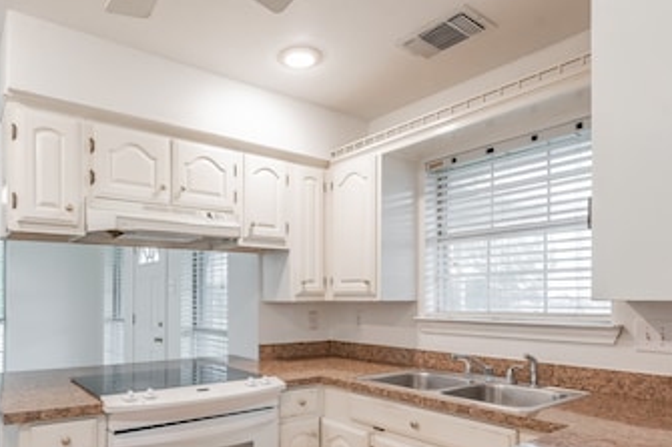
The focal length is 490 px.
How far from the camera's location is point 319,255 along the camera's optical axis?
2.90 meters

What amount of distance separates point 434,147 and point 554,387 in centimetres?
132

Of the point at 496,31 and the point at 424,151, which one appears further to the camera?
the point at 424,151

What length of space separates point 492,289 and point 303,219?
3.54 feet

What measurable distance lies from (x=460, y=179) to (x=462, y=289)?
602 millimetres

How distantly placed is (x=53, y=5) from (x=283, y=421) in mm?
2029

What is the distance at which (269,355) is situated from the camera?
114 inches

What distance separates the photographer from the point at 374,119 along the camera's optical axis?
11.0ft

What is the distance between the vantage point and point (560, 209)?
2.47 metres

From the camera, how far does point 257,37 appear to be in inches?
90.4

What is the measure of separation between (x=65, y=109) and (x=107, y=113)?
18cm

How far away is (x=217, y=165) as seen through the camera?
2534 mm

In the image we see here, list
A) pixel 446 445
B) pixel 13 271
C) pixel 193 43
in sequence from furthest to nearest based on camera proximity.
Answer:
pixel 13 271 > pixel 193 43 > pixel 446 445

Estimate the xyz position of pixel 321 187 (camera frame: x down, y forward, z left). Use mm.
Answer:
(-192, 3022, 114)

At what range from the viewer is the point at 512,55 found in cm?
263

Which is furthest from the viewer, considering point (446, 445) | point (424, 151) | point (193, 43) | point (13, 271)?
point (13, 271)

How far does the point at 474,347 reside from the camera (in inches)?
102

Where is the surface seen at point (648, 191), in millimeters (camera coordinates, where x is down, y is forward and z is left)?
(-51, 1184, -647)

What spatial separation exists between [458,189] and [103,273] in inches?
183

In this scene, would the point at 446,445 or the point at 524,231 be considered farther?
the point at 524,231

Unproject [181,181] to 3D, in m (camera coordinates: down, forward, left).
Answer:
(-0.20, 2.36, 0.77)

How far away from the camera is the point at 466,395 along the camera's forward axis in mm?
2377

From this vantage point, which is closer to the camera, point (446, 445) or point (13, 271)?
point (446, 445)
